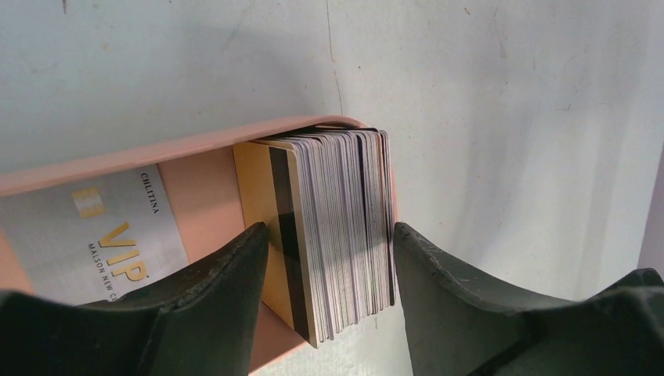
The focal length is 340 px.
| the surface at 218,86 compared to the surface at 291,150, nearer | The surface at 291,150 |
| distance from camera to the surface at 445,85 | 0.239m |
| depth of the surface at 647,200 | 0.568m |
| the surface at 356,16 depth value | 0.189m |
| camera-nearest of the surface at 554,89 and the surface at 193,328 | The surface at 193,328 |
